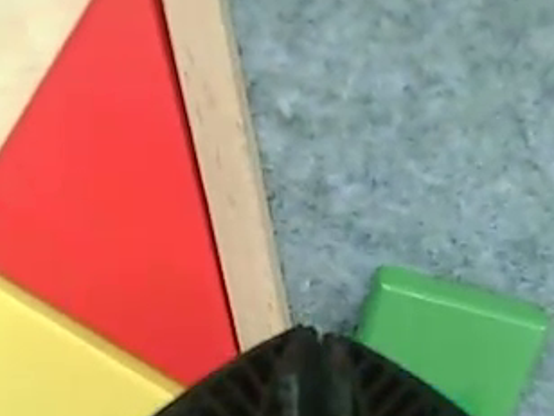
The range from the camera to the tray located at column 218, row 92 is 0.14 meters.
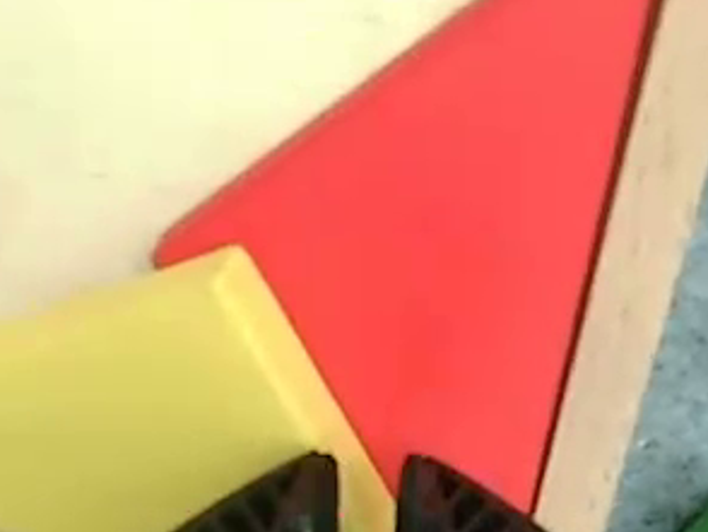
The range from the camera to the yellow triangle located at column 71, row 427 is 0.13 meters.
